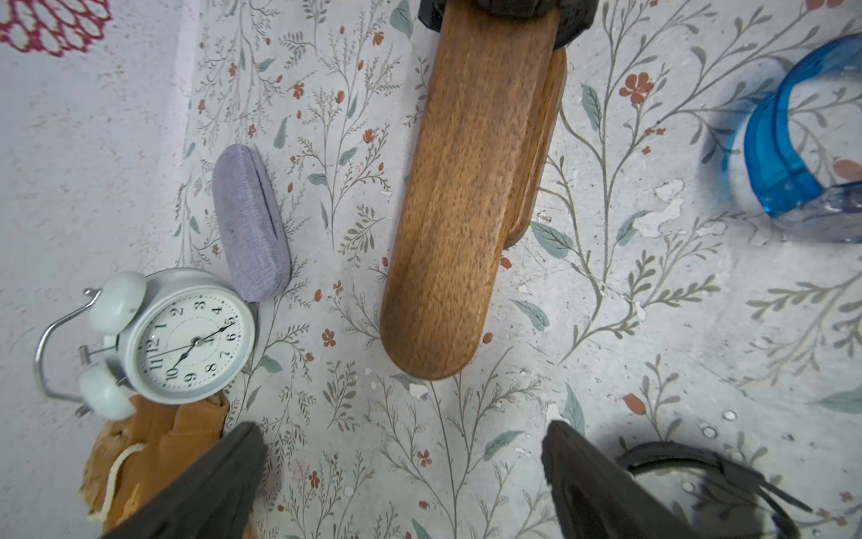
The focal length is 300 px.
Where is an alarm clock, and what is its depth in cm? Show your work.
Location: (175, 322)
Opposite edges: (126, 271), (158, 402)
Span in pixels = √((158 - 126)² + (402 - 271)²) = 135 px
Physical span ≈ 10.2 cm
Depth = focal length × physical span / span in pixels = 300 × 10.2 / 135 = 22.7 cm
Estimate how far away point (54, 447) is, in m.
0.386
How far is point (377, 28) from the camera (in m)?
0.251
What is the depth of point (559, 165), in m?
0.182
